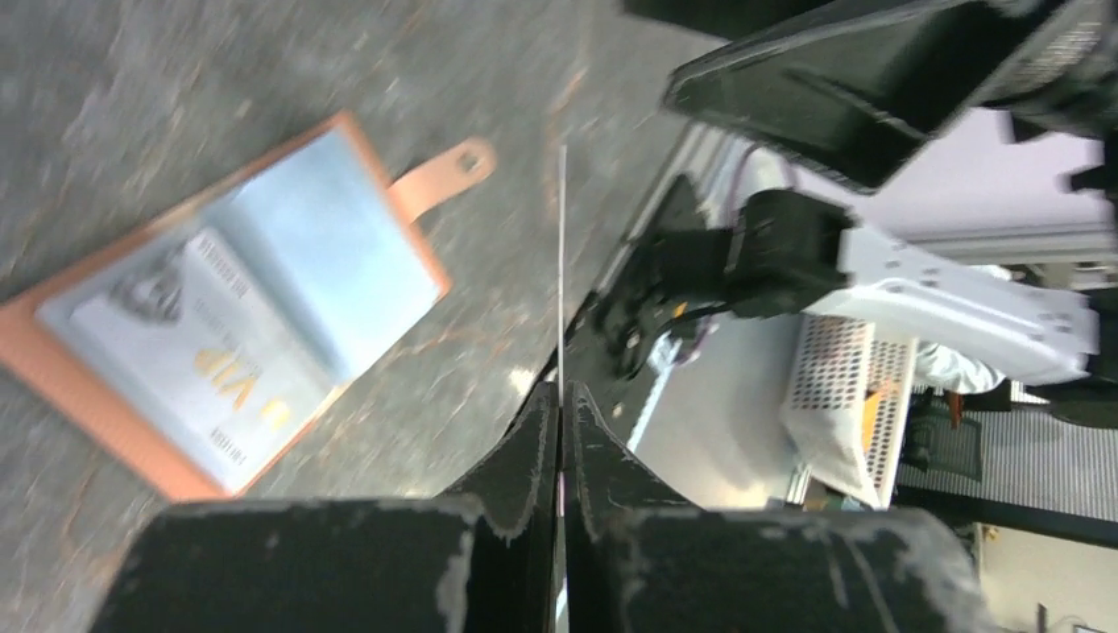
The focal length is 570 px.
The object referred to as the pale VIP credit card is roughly 93mm long.
